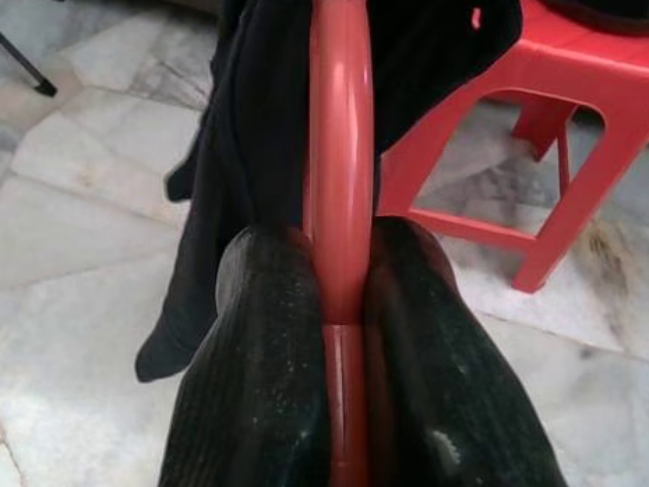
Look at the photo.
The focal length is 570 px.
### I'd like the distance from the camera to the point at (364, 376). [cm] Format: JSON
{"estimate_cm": 7.7}

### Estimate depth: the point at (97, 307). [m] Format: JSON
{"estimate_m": 0.780}

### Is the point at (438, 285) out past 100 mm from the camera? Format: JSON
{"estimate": false}

